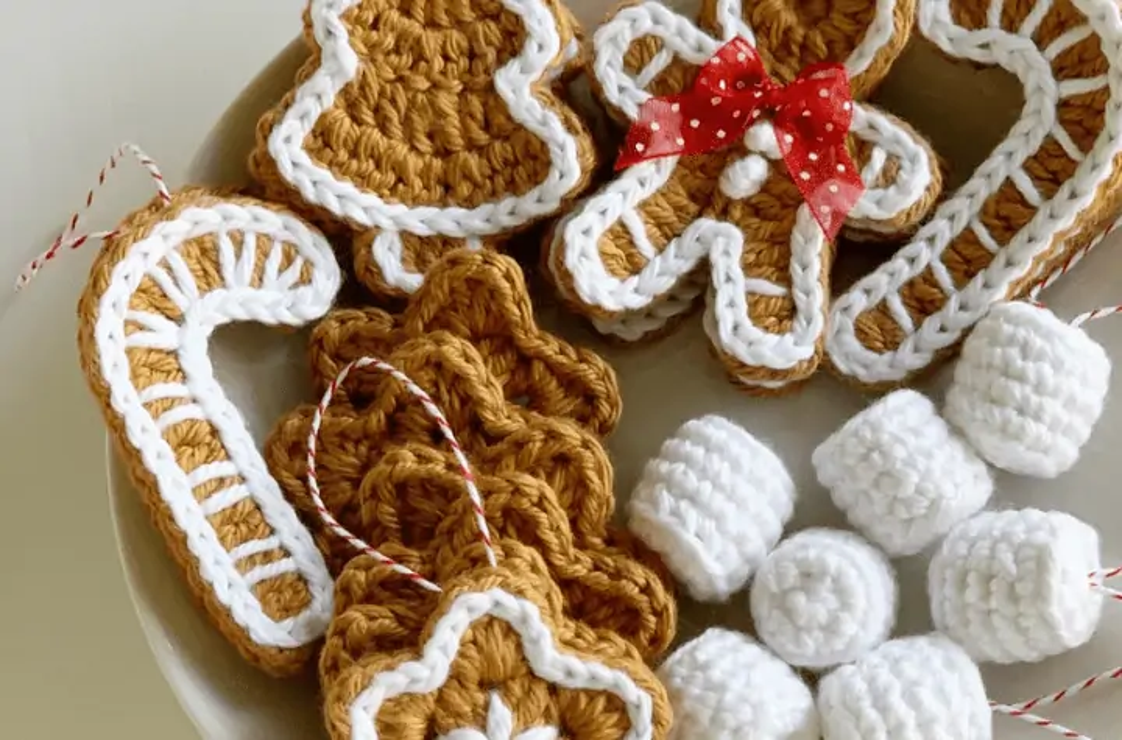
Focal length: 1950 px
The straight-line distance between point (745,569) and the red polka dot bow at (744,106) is 8cm.
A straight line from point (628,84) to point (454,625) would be 11cm long.
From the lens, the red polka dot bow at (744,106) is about 36cm away.
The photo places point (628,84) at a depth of 36cm.
